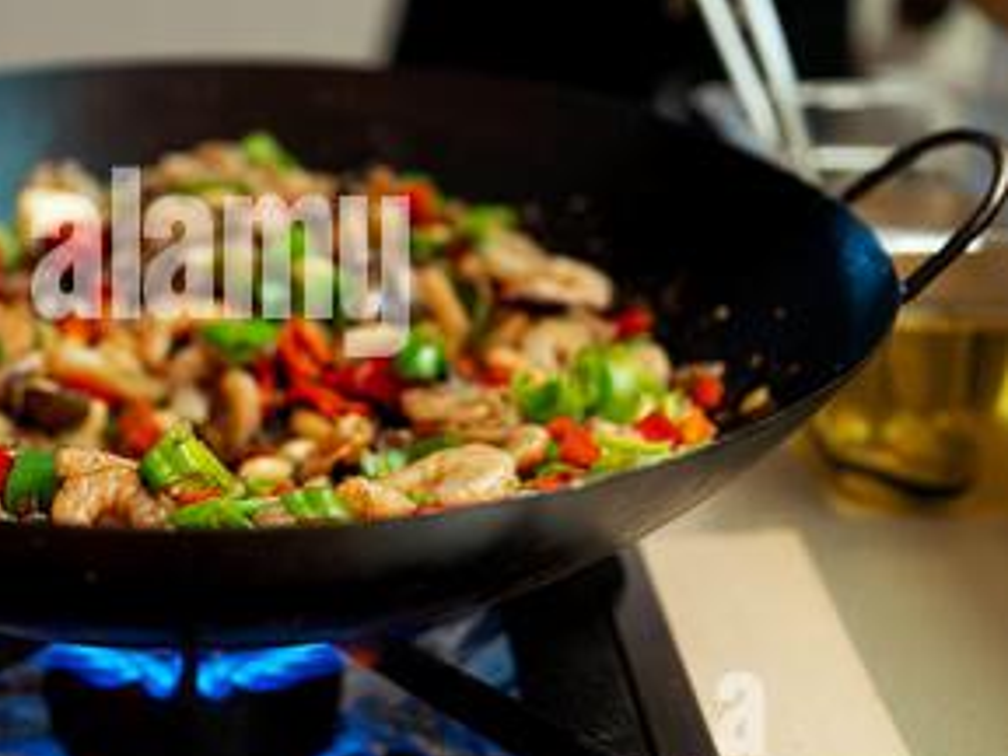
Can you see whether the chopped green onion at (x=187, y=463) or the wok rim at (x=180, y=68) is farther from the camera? The wok rim
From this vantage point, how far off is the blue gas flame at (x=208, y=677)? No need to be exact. 72 centimeters
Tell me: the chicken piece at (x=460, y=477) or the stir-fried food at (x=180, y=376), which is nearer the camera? The chicken piece
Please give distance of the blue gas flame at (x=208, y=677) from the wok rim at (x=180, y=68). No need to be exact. 28 centimeters
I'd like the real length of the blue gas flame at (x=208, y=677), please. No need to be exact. 8 centimeters
